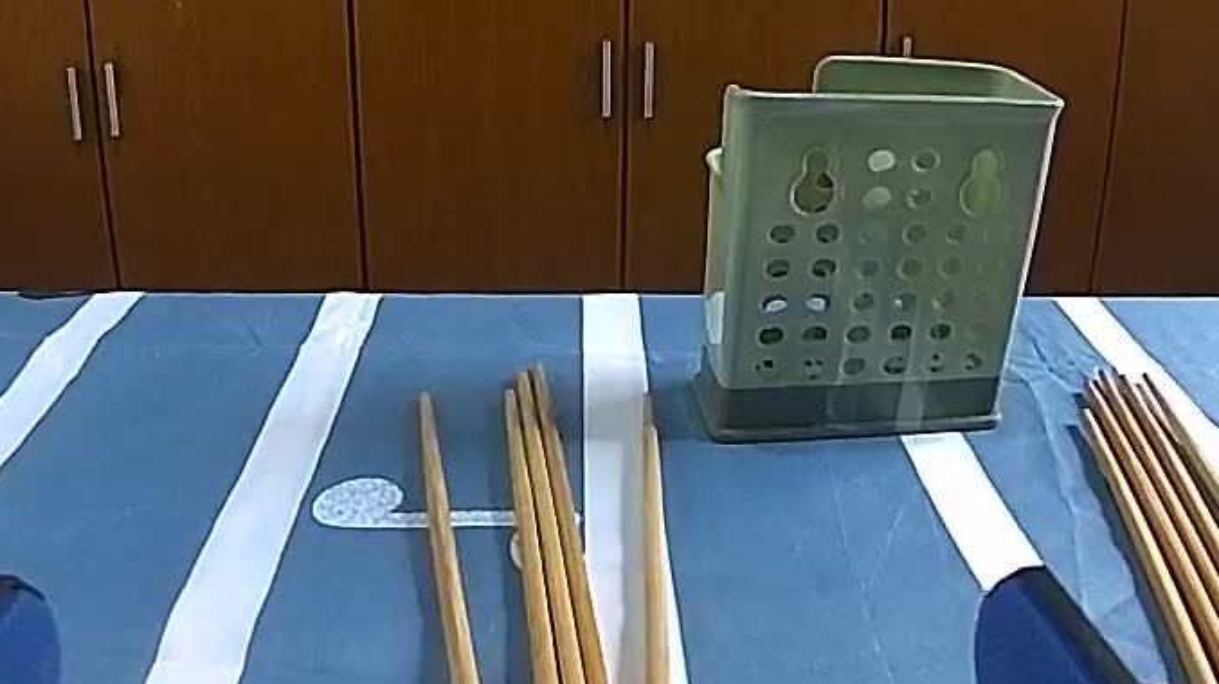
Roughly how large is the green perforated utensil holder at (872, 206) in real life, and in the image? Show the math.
True size ≈ 15.7 cm
Edge pixels: (870, 432), (888, 58)
Apparent size = √((888 − 870)² + (432 − 58)²) = 374 px
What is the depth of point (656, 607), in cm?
34.1
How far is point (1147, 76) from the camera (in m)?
1.558
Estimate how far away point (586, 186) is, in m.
1.599
